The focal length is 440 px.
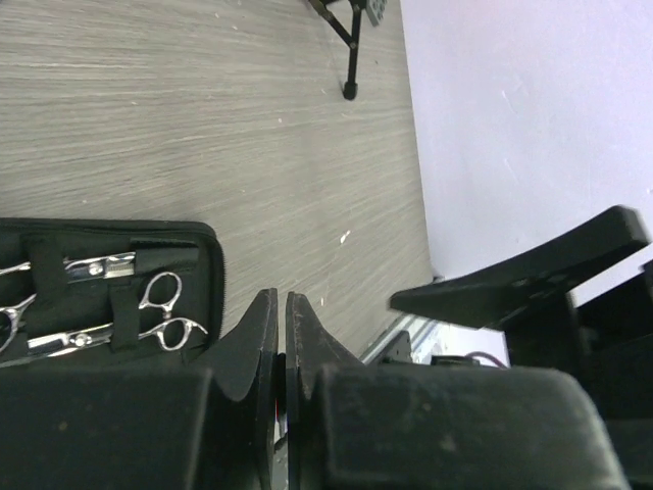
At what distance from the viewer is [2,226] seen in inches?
8.19

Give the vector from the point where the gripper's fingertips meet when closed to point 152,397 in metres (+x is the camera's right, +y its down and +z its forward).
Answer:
(0.004, -0.007, -0.116)

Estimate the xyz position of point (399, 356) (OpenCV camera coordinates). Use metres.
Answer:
(0.100, 0.156, 0.626)

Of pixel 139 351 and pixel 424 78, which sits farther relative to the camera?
pixel 424 78

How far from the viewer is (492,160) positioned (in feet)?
2.395

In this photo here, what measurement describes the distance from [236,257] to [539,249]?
228 millimetres

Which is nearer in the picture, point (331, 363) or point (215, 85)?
point (331, 363)

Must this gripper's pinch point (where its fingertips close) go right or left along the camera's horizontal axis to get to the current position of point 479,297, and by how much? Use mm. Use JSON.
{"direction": "right", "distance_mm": 96}

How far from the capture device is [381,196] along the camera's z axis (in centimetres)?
62.1

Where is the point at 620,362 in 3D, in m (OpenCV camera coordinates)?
(0.125, 0.050, 0.199)

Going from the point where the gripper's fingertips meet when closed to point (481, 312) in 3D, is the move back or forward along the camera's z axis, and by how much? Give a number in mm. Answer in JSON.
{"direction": "forward", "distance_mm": 101}

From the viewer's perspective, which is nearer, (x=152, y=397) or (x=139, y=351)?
(x=152, y=397)

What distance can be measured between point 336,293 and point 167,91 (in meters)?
0.287

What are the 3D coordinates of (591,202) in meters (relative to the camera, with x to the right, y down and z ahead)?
(0.386, -0.062, 0.680)

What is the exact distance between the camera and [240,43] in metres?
0.380

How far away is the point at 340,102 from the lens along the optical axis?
528 millimetres

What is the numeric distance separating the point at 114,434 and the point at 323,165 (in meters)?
0.473

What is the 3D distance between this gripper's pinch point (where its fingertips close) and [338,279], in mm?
368

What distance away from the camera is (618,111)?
63.8cm

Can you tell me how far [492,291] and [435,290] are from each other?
0.028m

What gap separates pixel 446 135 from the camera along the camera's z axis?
0.752m

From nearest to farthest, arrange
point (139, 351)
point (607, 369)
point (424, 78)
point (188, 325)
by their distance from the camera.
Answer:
point (607, 369), point (139, 351), point (188, 325), point (424, 78)

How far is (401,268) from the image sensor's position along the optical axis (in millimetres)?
677

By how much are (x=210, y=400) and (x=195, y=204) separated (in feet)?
1.007

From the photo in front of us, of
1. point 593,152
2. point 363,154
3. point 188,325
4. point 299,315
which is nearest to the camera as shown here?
point 299,315

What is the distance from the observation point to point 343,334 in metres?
0.521

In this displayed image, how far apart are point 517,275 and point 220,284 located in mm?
204
